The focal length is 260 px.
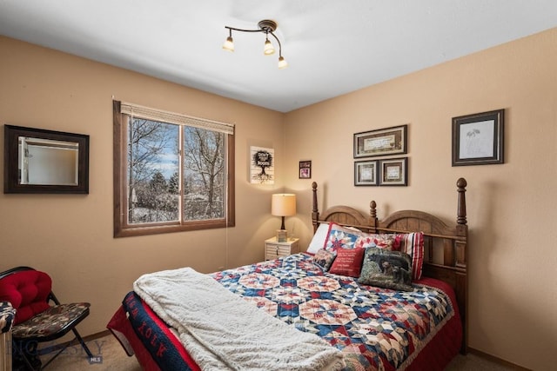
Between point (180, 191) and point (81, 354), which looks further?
point (180, 191)

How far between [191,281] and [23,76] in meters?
2.17

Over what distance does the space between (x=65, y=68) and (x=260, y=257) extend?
3032 mm

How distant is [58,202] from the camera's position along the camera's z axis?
2291 mm

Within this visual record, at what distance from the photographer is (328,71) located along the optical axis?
106 inches

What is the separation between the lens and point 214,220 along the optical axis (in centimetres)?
335

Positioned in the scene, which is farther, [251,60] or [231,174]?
[231,174]

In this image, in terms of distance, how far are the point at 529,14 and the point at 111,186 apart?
3.63 metres

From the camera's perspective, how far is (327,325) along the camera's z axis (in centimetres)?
150

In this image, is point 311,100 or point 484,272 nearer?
point 484,272

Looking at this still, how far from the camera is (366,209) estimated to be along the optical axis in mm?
3045

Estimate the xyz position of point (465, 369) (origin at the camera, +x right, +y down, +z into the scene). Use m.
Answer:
(1.47, 1.46, 2.07)

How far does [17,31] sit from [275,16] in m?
2.00

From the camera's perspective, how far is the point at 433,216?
7.99ft

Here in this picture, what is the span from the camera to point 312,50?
7.51ft

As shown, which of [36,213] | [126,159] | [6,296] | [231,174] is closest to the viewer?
[6,296]

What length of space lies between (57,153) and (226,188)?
1.75 meters

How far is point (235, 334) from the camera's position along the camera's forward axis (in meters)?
1.34

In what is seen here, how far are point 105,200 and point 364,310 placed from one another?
8.11ft

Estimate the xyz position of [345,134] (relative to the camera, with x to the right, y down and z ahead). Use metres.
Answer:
(0.84, -0.64, 3.27)

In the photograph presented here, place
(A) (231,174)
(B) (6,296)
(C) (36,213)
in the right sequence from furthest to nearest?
(A) (231,174), (C) (36,213), (B) (6,296)

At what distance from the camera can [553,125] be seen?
193 cm

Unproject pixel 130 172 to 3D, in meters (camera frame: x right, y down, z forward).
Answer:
(-1.54, -0.14, 2.74)
